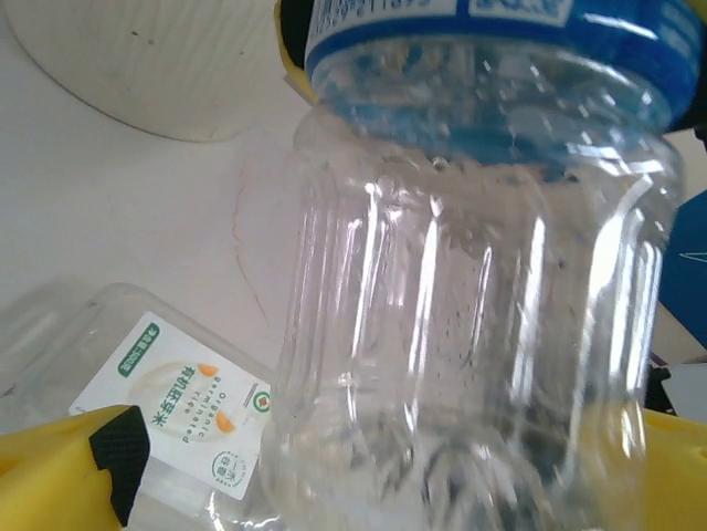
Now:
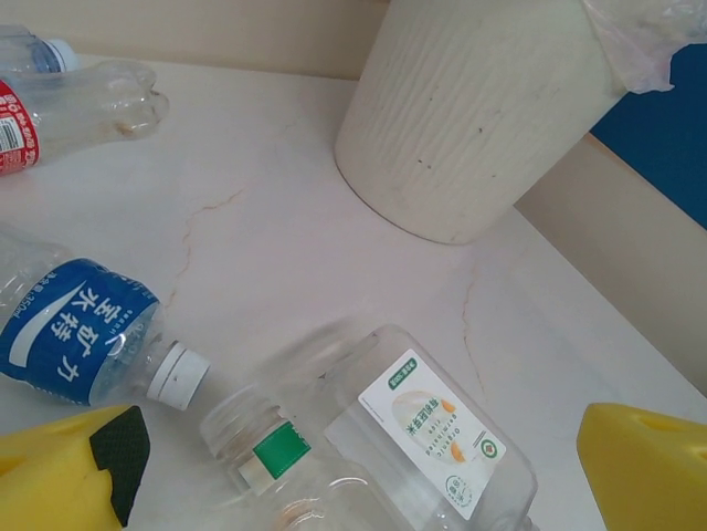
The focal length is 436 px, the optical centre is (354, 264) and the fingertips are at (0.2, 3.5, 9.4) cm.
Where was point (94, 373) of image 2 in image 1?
out of view
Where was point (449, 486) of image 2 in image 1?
[216, 468]
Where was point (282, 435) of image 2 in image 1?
out of view
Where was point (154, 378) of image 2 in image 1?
out of view
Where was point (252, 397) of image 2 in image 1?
out of view
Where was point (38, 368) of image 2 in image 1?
out of view
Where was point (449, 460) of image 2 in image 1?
[214, 437]
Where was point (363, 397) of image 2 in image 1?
[78, 405]
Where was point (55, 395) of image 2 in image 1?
out of view
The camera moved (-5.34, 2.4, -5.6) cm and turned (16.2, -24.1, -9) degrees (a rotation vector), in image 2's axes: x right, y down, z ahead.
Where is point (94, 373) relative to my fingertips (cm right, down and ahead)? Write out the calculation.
Match in image 1: out of view, so can't triangulate
Depth ≈ 20.0 cm
Right of the camera ≈ -12.1 cm
Down from the camera ≈ 5.1 cm
From the fingertips = (right, down, depth) − fingertips = (-12.1, 5.1, 20.0) − (0.2, 3.5, 9.4) = (-12.3, 1.6, 10.6) cm
Would closing now pinch that exact spot? no
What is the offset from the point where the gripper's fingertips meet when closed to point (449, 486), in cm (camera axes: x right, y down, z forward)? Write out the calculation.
Match in image 1: (216, 468)
Lens distortion: small
Corrected for the turn = (216, 468) rotated by (-16.2, 24.1, 9) degrees = (352, 612)
Shift in y = 612 − 486 = 126 px
Pixels from centre = 612 − 264 = 348 px
Depth = (focal length × move down − pixels from centre × move ahead) / shift = (436 × 2.4 − 348 × (-5.6)) / 126 = (1046.4 − (-1948.8)) / 126 = 2995.2 / 126 = 23.8 cm
Right of the camera = (x − centre x) × depth / focal length = (449 − 354) × 23.8 / 436 = 5.2 cm
Down from the camera = (y − centre y) × depth / focal length = (486 − 264) × 23.8 / 436 = 12.1 cm
From the fingertips = (right, down, depth) − fingertips = (5.2, 12.1, 23.8) − (0.2, 3.5, 9.4) = (5.0, 8.6, 14.4) cm
Would closing now pinch that exact spot? no
